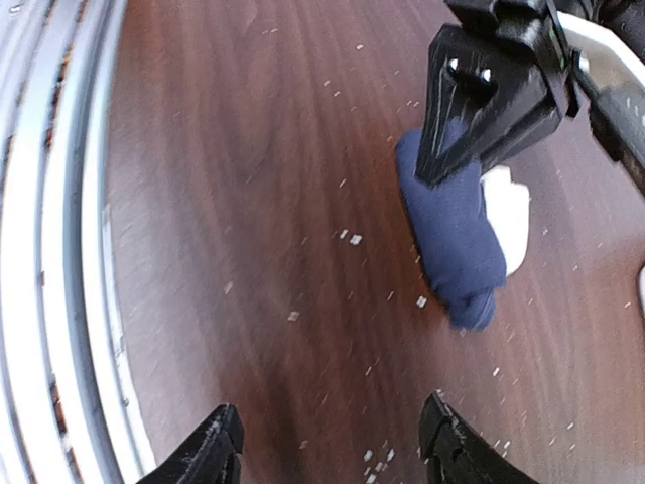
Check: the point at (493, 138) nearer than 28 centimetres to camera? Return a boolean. true
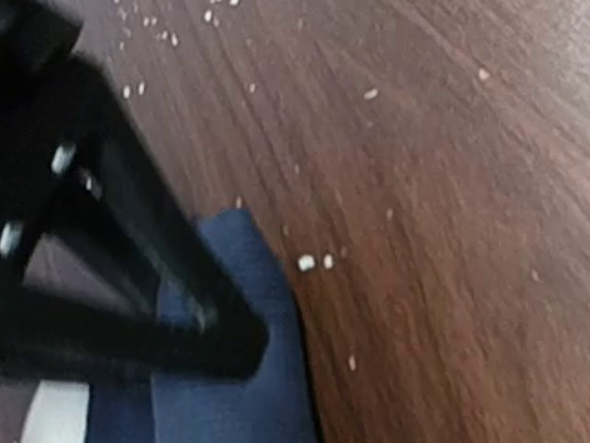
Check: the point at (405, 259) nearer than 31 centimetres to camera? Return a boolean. true
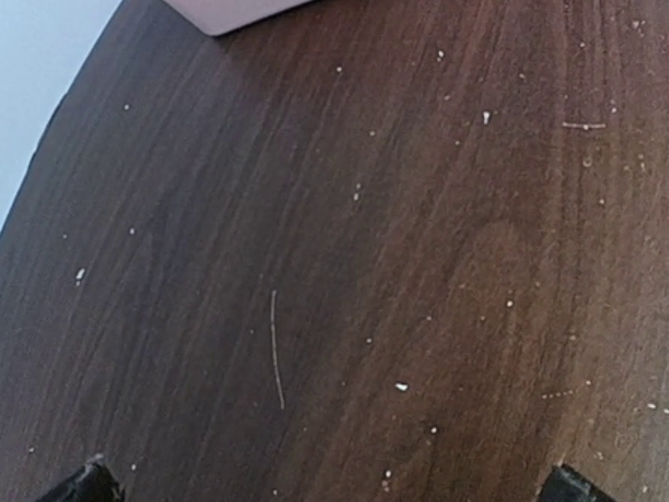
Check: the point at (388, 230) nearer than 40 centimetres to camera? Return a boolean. true
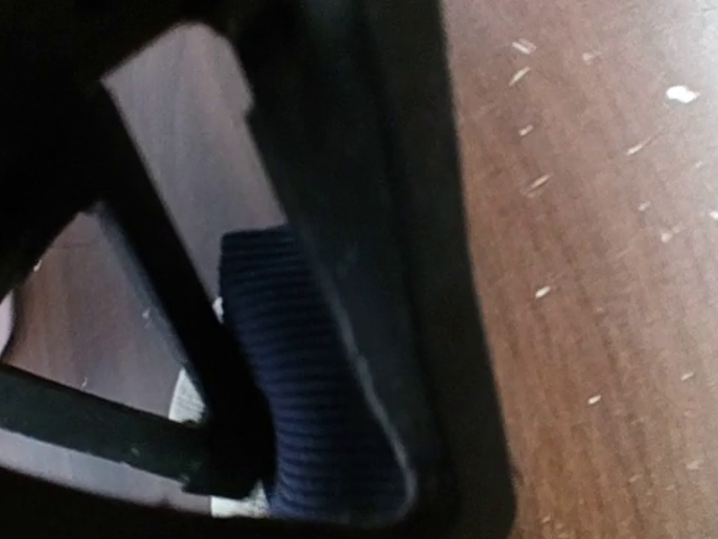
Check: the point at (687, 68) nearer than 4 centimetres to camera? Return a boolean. false
